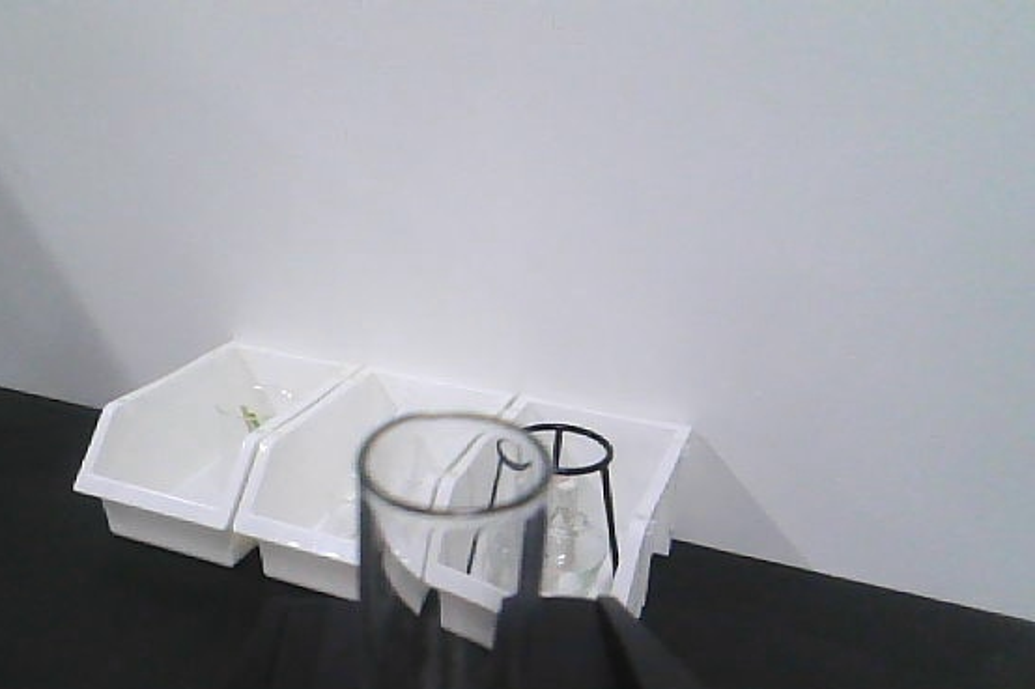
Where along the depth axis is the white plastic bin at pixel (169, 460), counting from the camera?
The camera is separated from the white plastic bin at pixel (169, 460) by 34.8 inches.
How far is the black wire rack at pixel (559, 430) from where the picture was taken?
From the viewpoint of this photo, the black wire rack at pixel (559, 430) is 30.0 inches away.
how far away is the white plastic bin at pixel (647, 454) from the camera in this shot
In camera coordinates, the white plastic bin at pixel (647, 454) has a depth of 31.8 inches.
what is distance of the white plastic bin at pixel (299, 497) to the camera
Measured from the camera, the white plastic bin at pixel (299, 497) is 31.6 inches away.
